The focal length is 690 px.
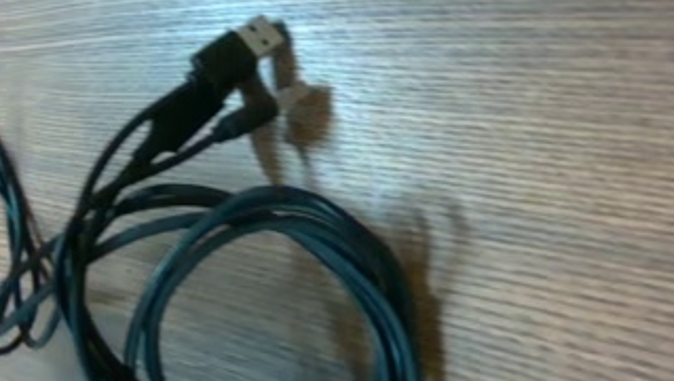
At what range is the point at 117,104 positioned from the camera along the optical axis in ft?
0.867

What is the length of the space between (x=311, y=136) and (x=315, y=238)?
0.037m

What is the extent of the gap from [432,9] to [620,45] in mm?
52

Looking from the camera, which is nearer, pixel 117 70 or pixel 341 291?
pixel 341 291

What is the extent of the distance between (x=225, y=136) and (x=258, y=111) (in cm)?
1.3

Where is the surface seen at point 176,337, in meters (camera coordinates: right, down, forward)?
(-0.059, 0.054, 0.248)

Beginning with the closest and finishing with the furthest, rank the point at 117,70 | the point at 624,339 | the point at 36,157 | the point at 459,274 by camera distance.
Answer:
the point at 624,339 < the point at 459,274 < the point at 117,70 < the point at 36,157

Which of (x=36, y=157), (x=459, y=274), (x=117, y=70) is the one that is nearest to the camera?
(x=459, y=274)

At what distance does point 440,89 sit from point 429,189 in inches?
1.12

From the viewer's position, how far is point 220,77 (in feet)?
0.703

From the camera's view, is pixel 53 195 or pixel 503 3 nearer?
pixel 503 3

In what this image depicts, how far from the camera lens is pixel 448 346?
19.8 centimetres

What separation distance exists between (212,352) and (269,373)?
0.025 m

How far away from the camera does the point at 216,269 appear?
0.239 meters

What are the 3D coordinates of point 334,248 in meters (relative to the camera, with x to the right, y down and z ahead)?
(-0.001, 0.017, 0.200)

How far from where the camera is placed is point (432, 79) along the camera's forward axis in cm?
20.1

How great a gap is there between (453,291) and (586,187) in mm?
45

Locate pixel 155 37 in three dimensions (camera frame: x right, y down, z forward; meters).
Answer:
(-0.069, -0.058, 0.254)

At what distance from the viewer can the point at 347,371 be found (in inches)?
8.42

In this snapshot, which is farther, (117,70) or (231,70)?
(117,70)

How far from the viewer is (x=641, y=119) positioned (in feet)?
0.574

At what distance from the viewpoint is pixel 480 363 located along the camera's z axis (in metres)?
0.194

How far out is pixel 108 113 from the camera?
266 millimetres
